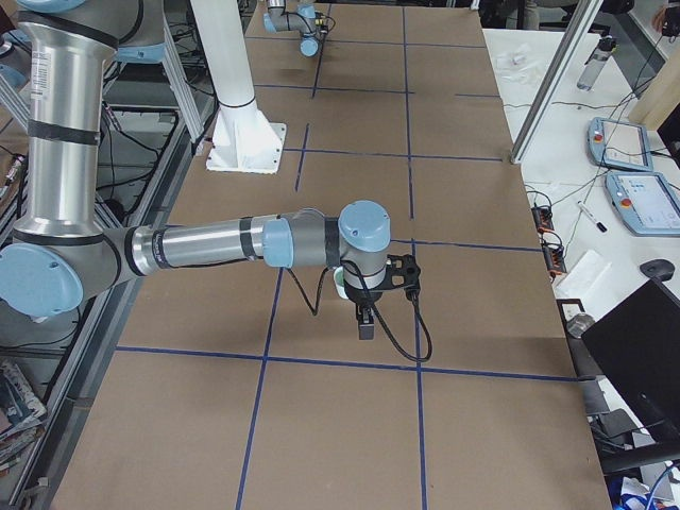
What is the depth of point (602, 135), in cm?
163.1
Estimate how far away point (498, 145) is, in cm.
150.0
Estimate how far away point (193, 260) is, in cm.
72.9
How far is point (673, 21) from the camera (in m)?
1.649
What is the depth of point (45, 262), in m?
0.553
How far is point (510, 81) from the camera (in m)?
1.925
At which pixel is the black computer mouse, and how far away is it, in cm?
(659, 268), 127.2 cm
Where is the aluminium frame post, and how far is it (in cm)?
(581, 19), 102.1 cm
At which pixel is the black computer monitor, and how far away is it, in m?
(640, 340), 0.816 m
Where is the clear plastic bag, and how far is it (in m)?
(517, 66), 1.948 m
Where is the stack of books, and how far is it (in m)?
(22, 413), 1.518 m
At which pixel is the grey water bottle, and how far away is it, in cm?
(592, 70), 180.0 cm
